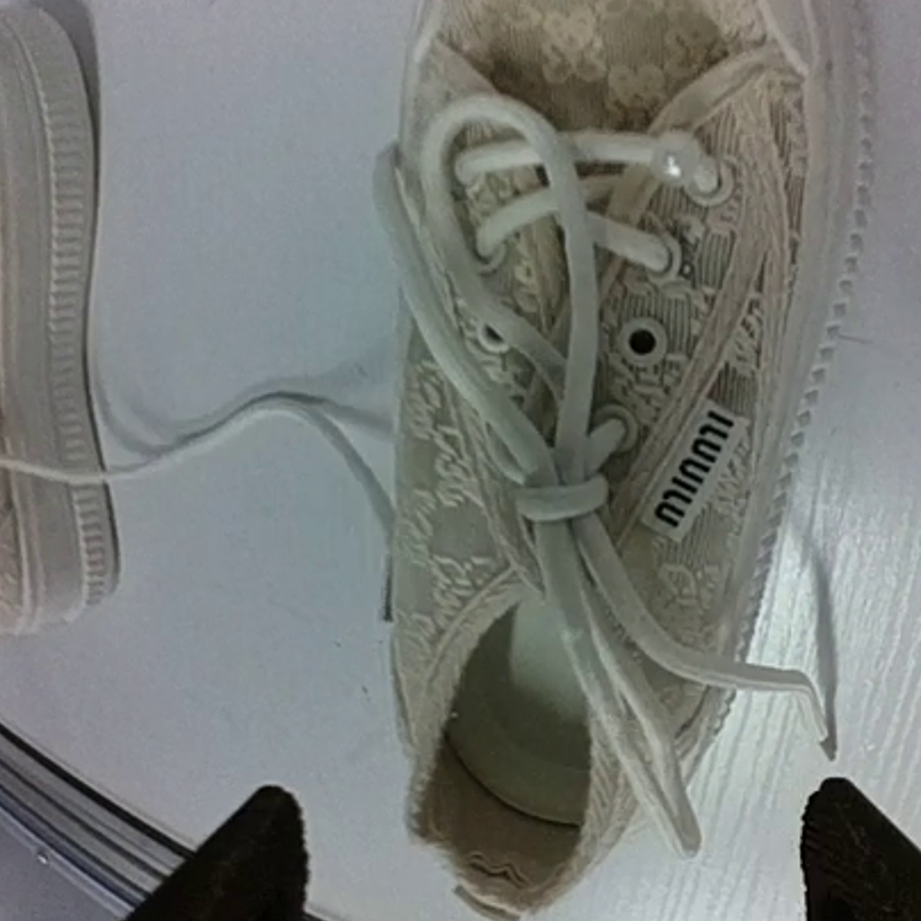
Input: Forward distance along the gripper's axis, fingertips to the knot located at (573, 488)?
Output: Estimated 2.0 in.
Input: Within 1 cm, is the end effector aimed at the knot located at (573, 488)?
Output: no
